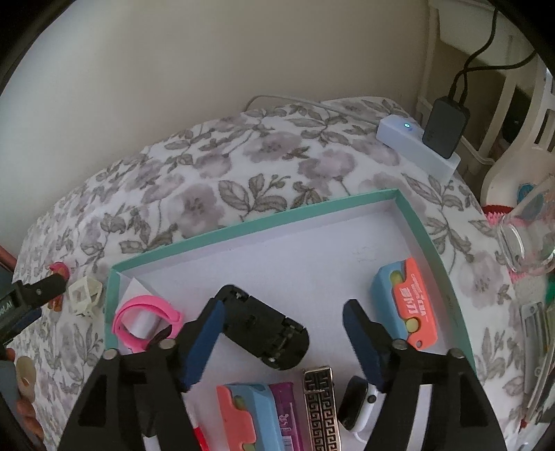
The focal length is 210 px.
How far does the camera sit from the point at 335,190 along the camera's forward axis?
20.9 centimetres

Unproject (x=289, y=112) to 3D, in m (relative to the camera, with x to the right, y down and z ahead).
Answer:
(0.013, -0.212, 0.297)

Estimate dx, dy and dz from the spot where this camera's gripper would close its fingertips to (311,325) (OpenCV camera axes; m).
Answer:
(0.021, 0.024, 0.022)

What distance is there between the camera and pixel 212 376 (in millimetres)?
139

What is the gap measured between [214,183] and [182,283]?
0.121m

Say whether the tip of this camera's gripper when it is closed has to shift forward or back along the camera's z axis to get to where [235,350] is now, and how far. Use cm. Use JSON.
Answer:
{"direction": "forward", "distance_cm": 1.9}

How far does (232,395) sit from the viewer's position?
11.3 cm

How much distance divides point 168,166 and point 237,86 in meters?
0.187

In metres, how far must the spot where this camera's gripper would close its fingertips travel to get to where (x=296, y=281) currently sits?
0.041

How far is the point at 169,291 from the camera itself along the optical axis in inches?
6.99

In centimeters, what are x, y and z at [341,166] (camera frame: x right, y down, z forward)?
(6.9, -8.9, 22.5)

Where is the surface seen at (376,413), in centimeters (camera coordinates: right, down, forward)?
(7.1, 12.5, 11.0)

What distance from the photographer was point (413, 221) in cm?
15.7

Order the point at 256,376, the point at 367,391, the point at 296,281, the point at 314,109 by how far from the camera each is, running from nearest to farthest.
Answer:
1. the point at 367,391
2. the point at 256,376
3. the point at 296,281
4. the point at 314,109

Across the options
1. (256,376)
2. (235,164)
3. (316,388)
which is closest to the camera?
(316,388)

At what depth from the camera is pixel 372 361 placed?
0.069 meters

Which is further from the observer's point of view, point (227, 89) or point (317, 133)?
point (227, 89)

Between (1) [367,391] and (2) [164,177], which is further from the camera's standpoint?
(2) [164,177]

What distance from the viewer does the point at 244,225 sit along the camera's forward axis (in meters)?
0.169

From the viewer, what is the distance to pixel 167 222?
0.726ft

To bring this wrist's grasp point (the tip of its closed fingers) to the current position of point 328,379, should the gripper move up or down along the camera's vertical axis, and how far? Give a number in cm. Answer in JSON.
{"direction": "down", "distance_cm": 5.1}

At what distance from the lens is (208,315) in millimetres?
92

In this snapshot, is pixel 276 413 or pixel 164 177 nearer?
pixel 276 413

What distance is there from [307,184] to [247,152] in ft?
0.326

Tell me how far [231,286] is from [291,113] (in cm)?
28.3

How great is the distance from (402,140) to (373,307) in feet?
0.675

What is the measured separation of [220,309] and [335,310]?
89mm
